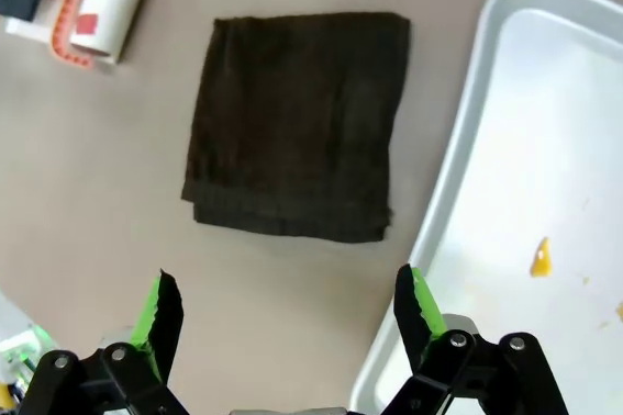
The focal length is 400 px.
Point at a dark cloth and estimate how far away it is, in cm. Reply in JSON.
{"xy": [299, 121], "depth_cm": 28.8}
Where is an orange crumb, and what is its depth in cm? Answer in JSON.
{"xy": [543, 258], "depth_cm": 22.5}
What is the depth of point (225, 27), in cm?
32.0
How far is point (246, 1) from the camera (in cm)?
31.9
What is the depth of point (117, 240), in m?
0.357
